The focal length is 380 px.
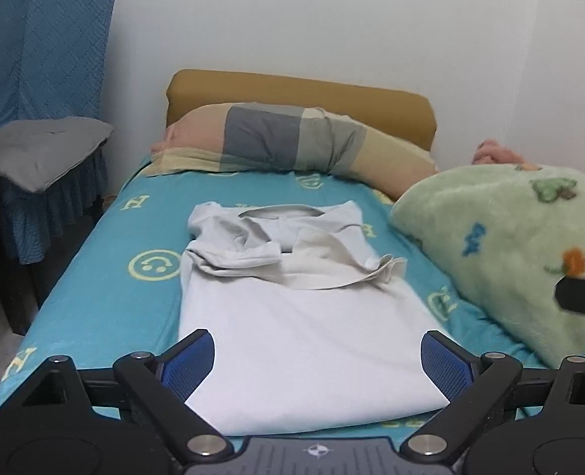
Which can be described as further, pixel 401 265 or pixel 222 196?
pixel 222 196

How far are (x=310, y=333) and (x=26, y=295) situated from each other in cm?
88.0

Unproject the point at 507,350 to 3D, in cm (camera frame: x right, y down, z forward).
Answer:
(28.1, 14.9, 42.2)

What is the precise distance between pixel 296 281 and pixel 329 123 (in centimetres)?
51.8

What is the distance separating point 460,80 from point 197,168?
3.152 ft

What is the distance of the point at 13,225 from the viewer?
706mm

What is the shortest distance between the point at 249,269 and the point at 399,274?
20.3cm

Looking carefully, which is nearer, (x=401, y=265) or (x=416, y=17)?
(x=401, y=265)

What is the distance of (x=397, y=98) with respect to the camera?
1110mm

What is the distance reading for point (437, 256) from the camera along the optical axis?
1.810 feet

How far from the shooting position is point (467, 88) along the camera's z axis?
1.154 m

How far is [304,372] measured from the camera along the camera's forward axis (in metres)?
0.329

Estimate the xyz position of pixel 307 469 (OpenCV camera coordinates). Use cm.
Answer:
(0.2, 3.8, 5.3)

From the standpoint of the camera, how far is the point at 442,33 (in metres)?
1.064

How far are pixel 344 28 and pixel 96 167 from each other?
87.5 cm

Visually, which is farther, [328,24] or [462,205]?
[328,24]

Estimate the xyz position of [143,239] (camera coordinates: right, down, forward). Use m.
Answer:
(-0.218, 0.002, 0.522)

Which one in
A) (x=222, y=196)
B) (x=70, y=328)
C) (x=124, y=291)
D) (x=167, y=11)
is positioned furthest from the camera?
(x=167, y=11)

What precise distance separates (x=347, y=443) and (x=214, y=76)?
1127 millimetres

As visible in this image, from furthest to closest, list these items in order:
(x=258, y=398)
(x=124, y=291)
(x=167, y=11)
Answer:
(x=167, y=11)
(x=124, y=291)
(x=258, y=398)

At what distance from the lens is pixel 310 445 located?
0.060 m

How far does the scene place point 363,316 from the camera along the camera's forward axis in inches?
16.21

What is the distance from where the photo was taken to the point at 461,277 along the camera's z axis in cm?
51.1
